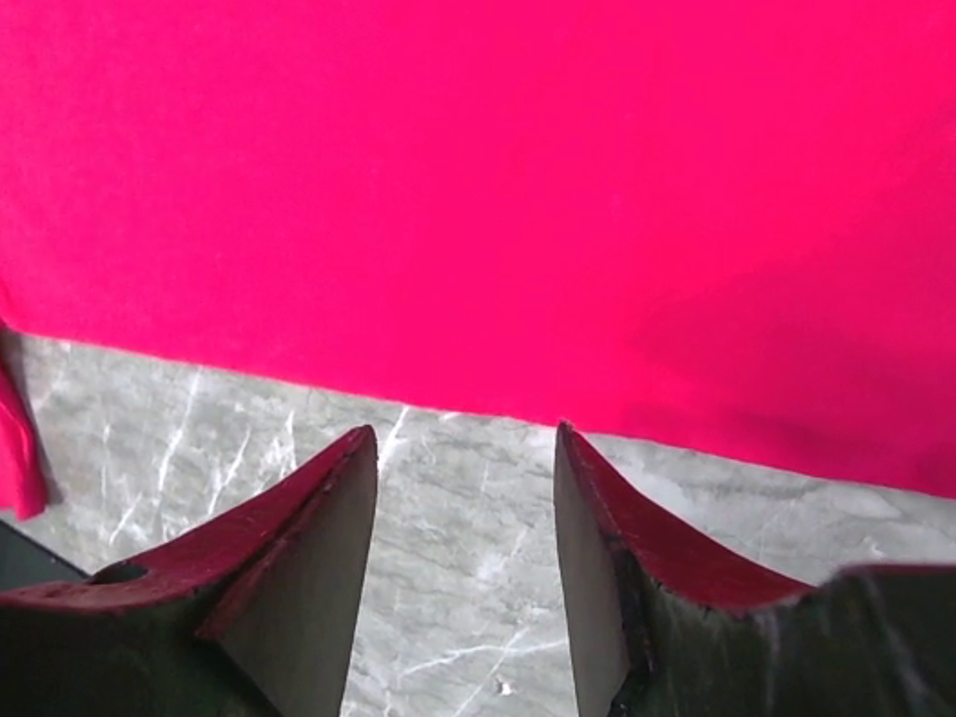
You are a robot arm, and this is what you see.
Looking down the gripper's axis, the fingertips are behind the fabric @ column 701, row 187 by 0.05m.
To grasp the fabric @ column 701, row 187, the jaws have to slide right.
